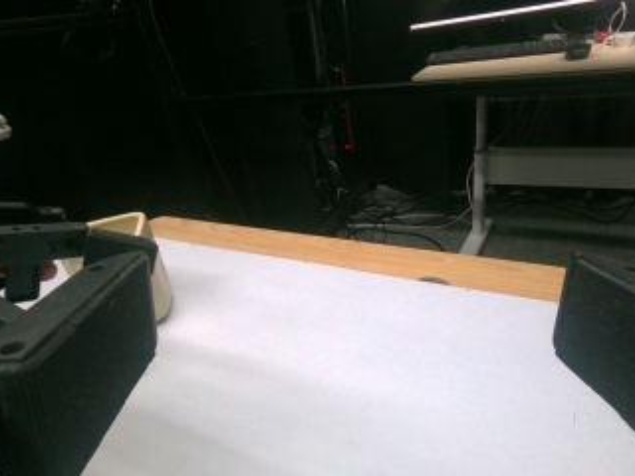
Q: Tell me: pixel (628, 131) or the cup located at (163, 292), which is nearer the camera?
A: cup located at (163, 292)
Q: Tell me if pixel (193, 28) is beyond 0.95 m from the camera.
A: yes
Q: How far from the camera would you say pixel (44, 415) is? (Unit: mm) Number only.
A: 57
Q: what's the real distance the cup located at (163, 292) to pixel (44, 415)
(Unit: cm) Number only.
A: 43.5
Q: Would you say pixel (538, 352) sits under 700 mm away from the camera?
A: yes
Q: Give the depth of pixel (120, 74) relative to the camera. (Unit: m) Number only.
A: 1.289
